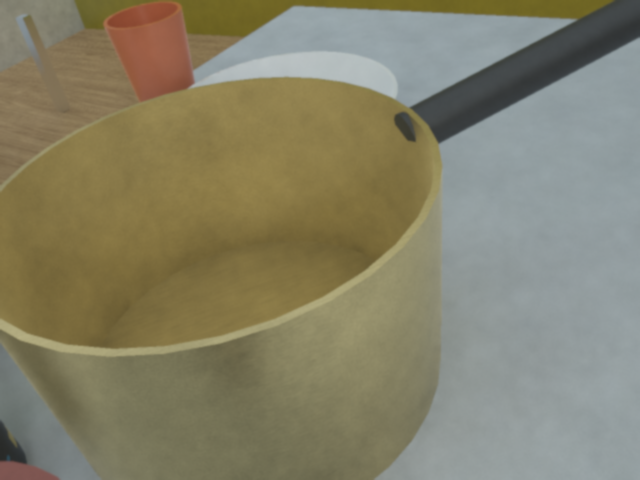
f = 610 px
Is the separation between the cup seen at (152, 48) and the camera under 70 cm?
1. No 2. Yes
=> 2.
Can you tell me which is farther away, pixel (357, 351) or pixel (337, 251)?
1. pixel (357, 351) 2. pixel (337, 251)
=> 2.
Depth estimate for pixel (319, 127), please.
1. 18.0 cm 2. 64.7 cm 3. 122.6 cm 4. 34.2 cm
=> 4.
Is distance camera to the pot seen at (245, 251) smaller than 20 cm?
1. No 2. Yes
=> 1.
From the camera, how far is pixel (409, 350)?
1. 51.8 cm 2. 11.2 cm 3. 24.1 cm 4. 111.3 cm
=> 3.
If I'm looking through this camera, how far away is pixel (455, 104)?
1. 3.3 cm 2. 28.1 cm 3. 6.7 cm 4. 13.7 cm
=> 2.
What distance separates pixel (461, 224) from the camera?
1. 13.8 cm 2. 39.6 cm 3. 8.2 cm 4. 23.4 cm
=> 2.
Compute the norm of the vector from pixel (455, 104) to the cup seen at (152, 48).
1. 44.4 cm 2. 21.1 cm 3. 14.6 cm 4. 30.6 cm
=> 4.
